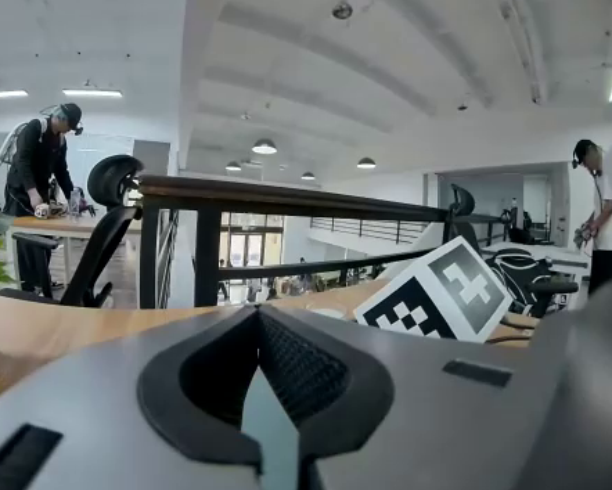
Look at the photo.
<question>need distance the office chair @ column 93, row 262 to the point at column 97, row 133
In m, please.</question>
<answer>That's roughly 5.8 m.</answer>
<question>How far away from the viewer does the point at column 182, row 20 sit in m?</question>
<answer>Estimated at 1.7 m.</answer>
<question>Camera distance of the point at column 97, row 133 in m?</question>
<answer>Estimated at 3.0 m.</answer>
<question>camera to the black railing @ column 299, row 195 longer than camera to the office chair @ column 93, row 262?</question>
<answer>yes</answer>
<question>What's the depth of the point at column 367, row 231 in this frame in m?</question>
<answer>Its depth is about 7.7 m.</answer>
